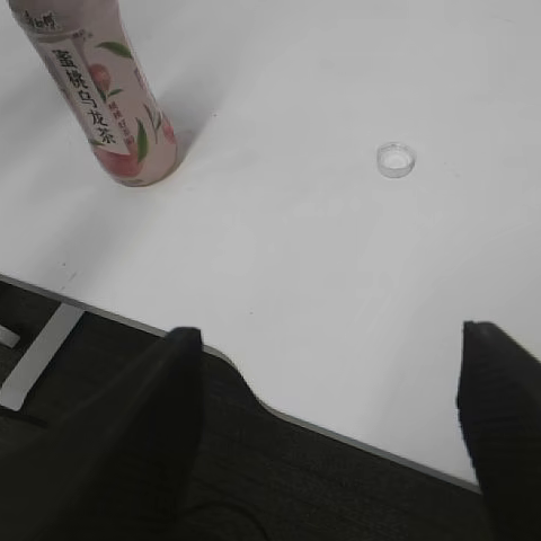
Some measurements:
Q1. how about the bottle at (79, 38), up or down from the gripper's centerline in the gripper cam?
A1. Up.

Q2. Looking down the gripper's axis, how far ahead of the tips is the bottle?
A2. About 10.6 inches.

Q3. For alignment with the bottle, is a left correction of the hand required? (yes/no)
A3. Yes.

